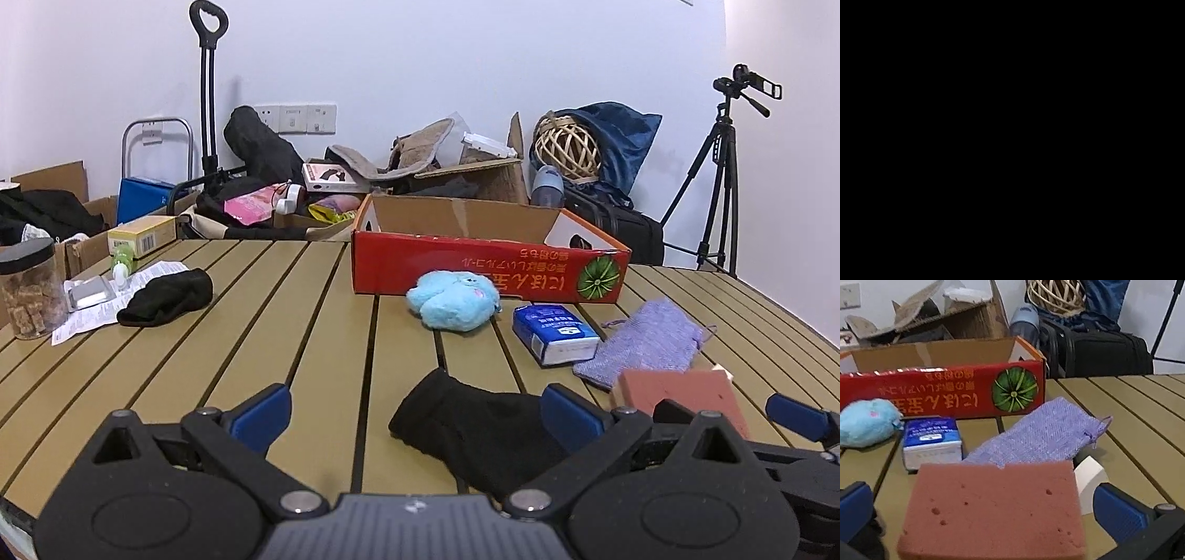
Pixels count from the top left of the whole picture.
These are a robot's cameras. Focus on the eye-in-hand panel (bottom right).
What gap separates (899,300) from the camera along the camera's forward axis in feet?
3.481

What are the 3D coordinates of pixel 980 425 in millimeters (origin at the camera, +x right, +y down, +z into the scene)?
(-38, 7, 409)

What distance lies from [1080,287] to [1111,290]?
0.309 ft

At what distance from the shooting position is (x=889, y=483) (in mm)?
279

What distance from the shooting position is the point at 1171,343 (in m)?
1.212

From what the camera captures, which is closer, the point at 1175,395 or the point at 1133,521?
the point at 1133,521

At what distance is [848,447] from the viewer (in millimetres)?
345

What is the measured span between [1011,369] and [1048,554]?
0.280 meters

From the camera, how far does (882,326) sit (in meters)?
1.083

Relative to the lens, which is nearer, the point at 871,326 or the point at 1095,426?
the point at 1095,426

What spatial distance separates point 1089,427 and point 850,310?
1052 millimetres

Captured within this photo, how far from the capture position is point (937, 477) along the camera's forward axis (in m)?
0.204

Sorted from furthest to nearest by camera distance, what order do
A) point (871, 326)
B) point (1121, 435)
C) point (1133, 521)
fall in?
point (871, 326) > point (1121, 435) > point (1133, 521)

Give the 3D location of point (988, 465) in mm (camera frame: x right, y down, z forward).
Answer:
(-15, 29, 212)

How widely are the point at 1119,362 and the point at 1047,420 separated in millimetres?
578

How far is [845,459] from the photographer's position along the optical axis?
31.7 cm

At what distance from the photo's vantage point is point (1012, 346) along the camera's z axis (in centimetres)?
62.2

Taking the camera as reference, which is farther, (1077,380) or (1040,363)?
(1077,380)

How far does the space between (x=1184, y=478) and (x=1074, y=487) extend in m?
0.142

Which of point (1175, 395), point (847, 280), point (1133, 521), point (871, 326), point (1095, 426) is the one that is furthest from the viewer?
point (847, 280)

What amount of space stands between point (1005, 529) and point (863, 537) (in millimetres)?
90

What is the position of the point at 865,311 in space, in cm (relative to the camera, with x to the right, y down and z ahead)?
(-50.8, -37.6, 105.6)

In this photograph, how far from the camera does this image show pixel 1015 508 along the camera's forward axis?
18.4cm
